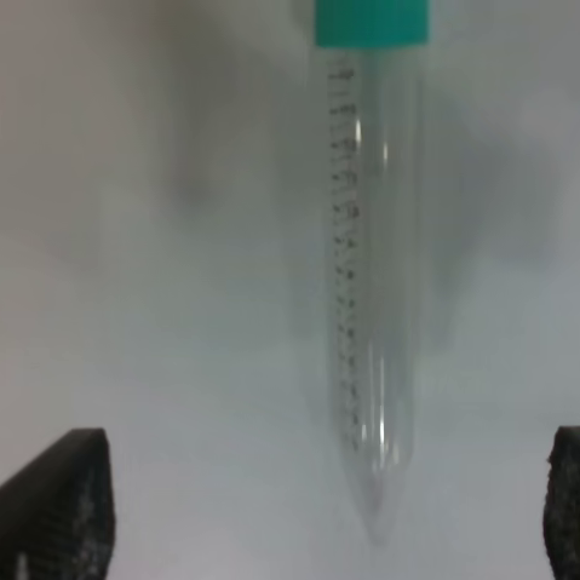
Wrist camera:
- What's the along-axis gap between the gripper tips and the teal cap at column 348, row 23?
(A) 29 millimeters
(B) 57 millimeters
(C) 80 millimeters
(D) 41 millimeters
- B
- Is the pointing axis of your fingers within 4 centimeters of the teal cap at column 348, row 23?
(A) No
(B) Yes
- A
